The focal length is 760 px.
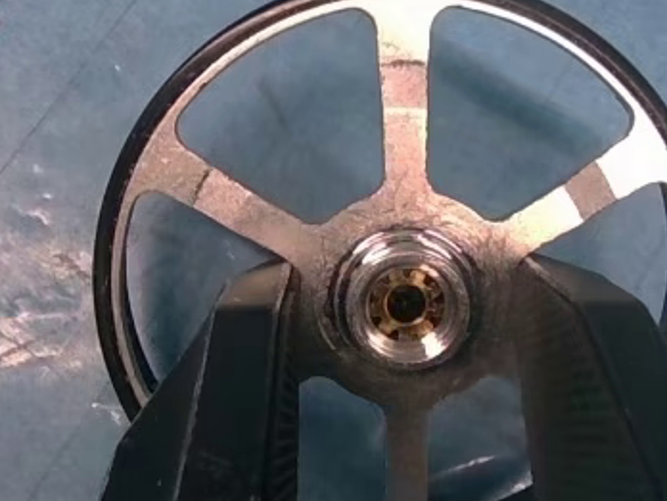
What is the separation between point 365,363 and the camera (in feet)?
0.32

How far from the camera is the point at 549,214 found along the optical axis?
0.10 metres

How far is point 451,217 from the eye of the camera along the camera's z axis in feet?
0.31

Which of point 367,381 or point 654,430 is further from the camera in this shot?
point 367,381

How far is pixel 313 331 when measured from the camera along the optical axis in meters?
0.10

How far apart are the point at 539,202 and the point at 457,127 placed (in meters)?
0.05

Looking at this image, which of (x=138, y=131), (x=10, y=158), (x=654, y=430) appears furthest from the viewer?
(x=10, y=158)

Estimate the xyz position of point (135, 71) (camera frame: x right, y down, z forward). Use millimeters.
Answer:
(-37, -33, 137)

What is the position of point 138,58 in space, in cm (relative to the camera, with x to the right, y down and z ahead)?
(-3.6, -3.5, 13.7)

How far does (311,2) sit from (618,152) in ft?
0.14

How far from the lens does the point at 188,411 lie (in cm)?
7.0

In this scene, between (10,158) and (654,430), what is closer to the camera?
(654,430)

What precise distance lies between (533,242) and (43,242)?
83 mm

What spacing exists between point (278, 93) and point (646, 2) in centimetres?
7.9

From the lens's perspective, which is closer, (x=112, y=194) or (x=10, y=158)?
(x=112, y=194)

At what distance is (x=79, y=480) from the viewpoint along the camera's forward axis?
0.12 m

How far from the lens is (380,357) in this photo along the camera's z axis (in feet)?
0.32

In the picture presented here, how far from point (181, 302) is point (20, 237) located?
0.03m

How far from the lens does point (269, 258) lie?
0.13 metres

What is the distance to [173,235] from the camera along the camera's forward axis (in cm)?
13.0

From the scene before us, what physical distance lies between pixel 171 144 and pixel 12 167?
5.3cm

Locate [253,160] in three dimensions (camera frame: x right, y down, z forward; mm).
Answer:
(-14, -16, 137)

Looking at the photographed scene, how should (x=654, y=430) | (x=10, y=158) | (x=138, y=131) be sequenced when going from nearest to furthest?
(x=654, y=430), (x=138, y=131), (x=10, y=158)
